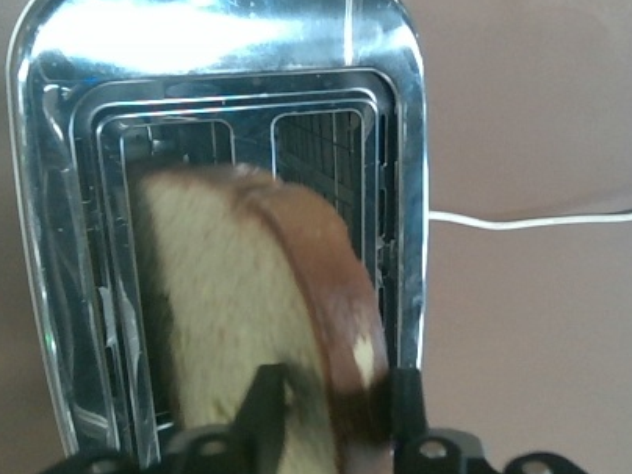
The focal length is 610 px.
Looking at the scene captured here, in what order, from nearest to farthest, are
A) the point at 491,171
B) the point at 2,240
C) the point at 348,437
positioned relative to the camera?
the point at 348,437 < the point at 2,240 < the point at 491,171

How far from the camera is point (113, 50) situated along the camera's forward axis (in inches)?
7.78

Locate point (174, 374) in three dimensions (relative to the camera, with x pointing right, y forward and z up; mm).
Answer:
(-53, 244, -52)

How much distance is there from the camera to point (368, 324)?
0.150m

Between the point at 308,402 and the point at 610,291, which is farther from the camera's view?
the point at 610,291

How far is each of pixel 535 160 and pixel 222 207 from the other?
40.3 centimetres

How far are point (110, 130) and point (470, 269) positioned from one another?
380 millimetres

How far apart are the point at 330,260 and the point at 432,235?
1.167ft

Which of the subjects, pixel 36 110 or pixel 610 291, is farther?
pixel 610 291

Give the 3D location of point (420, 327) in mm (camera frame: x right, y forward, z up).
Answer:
(49, 286, -42)

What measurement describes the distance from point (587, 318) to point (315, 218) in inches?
20.83

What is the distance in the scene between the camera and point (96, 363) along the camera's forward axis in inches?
9.16

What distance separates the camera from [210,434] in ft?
0.424

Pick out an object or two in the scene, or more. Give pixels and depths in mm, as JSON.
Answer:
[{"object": "boxy chrome toaster", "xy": [216, 10], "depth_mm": 204}, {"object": "brown-crusted square bread slice", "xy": [244, 337], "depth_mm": 180}]

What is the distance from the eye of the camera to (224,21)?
20.6cm

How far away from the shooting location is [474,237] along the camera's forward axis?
51.3 cm

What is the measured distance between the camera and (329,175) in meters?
0.271

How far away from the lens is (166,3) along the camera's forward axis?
7.83 inches
